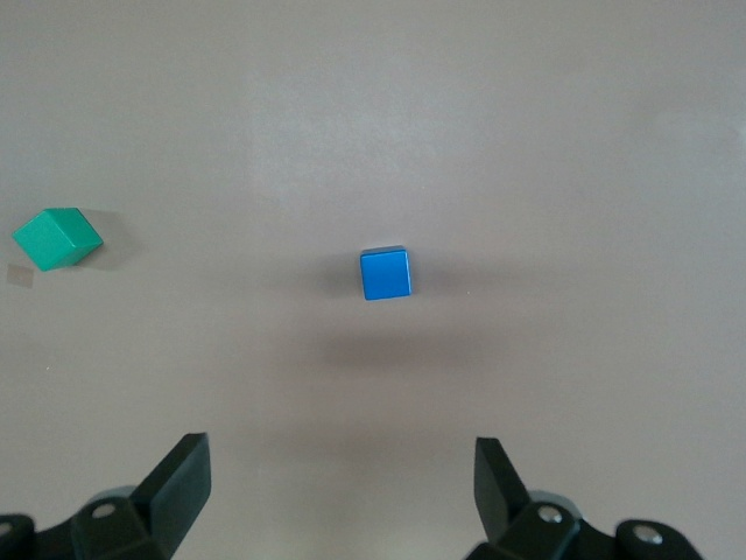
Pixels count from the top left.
After going 20 inches forward, am I still short of the blue block @ (385, 267)? Nope
How far to the left or right of where the gripper is pointing is the blue block @ (385, 267) (inches)? Answer in a sentence. It's 0.9 inches right.
Up or down, and how much, to bring the fingers in line with the blue block @ (385, 267) in the wrist camera picture (inches)? Tell me briefly. About 1.5 inches up.
